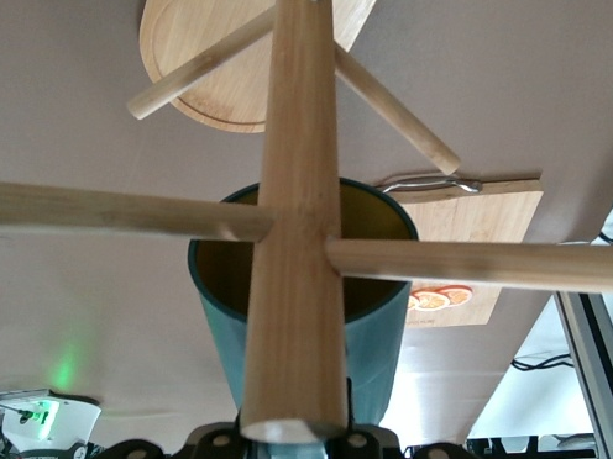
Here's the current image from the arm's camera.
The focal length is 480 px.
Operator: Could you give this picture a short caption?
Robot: Wooden peg stand in front of a teal container
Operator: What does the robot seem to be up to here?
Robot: It seems to be working with a cup and a wooden rack with pegs, perhaps to hang the cup up.
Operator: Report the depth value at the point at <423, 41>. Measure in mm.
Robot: 350
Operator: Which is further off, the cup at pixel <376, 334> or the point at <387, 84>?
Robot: point at <387, 84>
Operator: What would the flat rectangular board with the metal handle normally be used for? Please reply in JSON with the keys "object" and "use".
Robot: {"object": "rectangular wooden board with a metal handle", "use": "cutting or serving food"}
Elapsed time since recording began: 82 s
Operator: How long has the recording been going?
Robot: The recording has been going for 82 seconds.
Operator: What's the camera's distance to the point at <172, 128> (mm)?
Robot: 424
